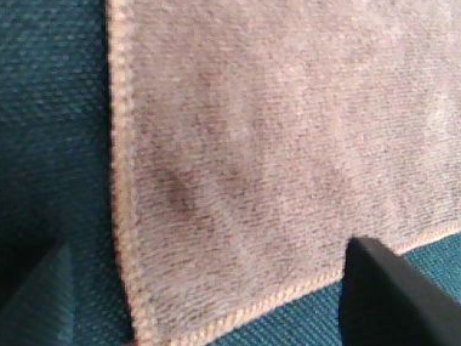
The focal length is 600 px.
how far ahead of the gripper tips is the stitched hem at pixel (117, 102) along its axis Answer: roughly 0.7 inches
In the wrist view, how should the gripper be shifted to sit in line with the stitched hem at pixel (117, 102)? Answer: left 0.7 inches, up 1.3 inches
